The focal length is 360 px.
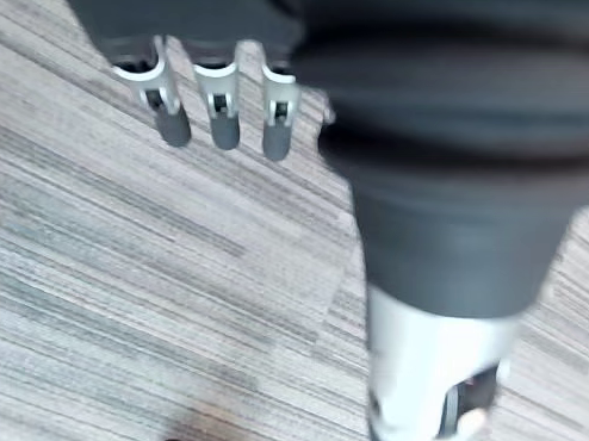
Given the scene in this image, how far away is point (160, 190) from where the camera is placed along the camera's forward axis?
0.54 metres

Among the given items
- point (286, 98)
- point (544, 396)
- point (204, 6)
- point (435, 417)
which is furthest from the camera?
point (544, 396)

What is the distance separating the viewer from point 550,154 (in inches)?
2.87

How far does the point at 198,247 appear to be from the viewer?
551 millimetres

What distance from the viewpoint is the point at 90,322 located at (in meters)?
0.49

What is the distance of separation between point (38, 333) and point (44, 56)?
15.38 inches

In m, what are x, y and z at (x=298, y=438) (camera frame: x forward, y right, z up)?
(0.584, 0.005, -0.349)

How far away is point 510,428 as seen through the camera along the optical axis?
73.7cm

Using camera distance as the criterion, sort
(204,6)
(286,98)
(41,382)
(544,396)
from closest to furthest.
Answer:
(204,6), (286,98), (41,382), (544,396)

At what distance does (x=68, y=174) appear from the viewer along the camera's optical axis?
1.623ft

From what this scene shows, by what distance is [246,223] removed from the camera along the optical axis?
1.909 feet

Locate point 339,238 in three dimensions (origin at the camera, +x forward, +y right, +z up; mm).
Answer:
(638, 77, -32)

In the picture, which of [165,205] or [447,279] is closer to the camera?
[447,279]

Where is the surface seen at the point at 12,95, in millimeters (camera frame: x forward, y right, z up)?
(477, -395, 174)

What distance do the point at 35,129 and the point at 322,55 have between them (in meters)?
0.58

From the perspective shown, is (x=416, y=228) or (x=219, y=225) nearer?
(x=416, y=228)

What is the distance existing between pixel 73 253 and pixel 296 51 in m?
0.54

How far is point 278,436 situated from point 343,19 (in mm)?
640

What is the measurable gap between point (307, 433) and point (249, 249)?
311 mm

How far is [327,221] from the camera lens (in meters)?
0.63

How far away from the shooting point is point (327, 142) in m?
0.07

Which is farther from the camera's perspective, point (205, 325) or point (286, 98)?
point (205, 325)

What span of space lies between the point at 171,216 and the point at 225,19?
510 mm
